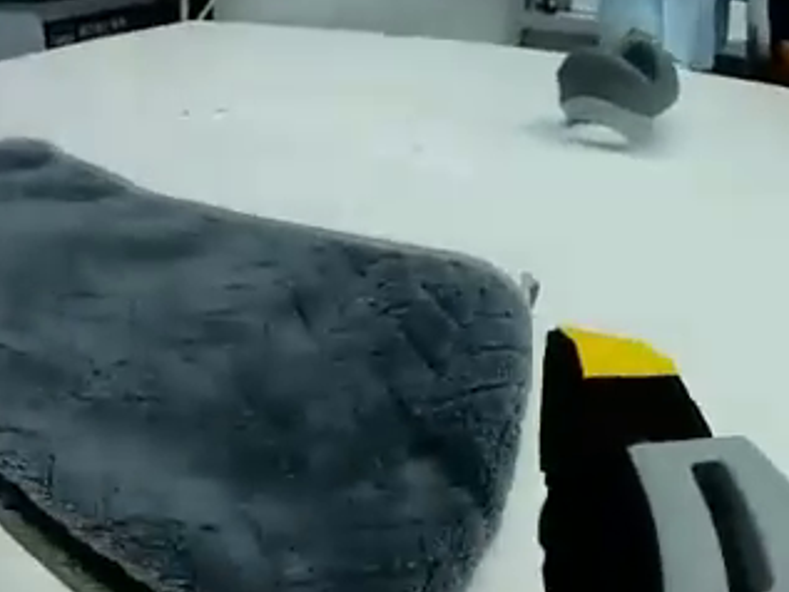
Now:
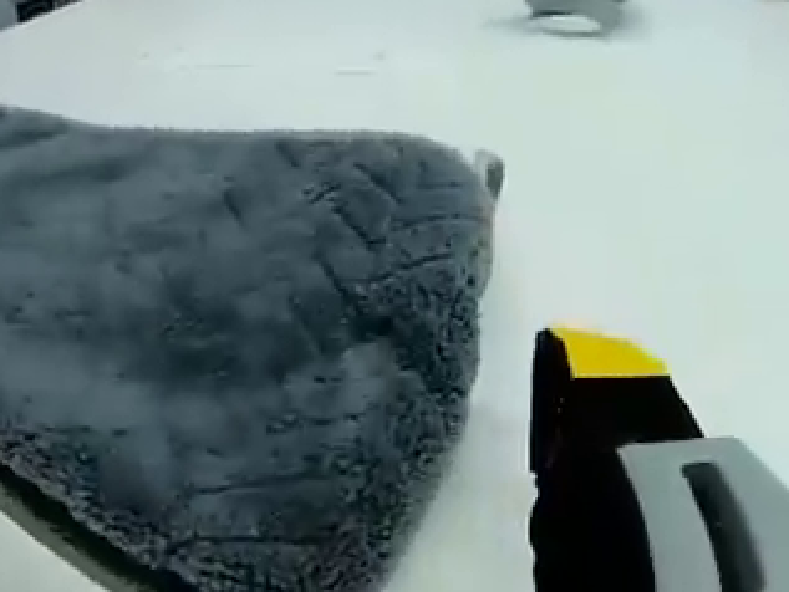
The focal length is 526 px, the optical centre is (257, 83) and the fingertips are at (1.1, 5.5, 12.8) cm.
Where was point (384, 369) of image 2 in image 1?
[437, 484]
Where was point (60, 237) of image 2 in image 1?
[124, 312]
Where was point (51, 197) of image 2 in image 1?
[111, 266]
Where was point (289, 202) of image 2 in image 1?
[355, 312]
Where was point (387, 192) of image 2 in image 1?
[451, 317]
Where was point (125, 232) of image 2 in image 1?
[191, 318]
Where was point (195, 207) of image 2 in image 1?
[261, 303]
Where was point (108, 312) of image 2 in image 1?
[178, 401]
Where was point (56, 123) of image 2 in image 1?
[111, 182]
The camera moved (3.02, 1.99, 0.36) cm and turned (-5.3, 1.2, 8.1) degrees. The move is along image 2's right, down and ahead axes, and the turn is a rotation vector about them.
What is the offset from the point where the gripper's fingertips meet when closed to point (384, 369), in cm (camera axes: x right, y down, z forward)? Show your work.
Match in image 1: (437, 484)
Lens distortion: too large to triangulate
Depth ≈ 11.2 cm
Right of the camera ≈ 3.1 cm
Down from the camera ≈ 7.0 cm
Offset = (right, down, depth) - fingertips = (3.1, 7.0, 11.2) - (1.1, 5.5, 12.8) = (2.0, 1.5, -1.6) cm
Would closing now pinch that exact spot? maybe
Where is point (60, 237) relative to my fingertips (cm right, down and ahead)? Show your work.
Match in image 1: (124, 312)
Lens distortion: too large to triangulate
Depth ≈ 18.6 cm
Right of the camera ≈ -7.6 cm
Down from the camera ≈ 5.9 cm
Offset = (right, down, depth) - fingertips = (-7.6, 5.9, 18.6) - (1.1, 5.5, 12.8) = (-8.7, 0.4, 5.8) cm
Would closing now pinch that exact spot? no
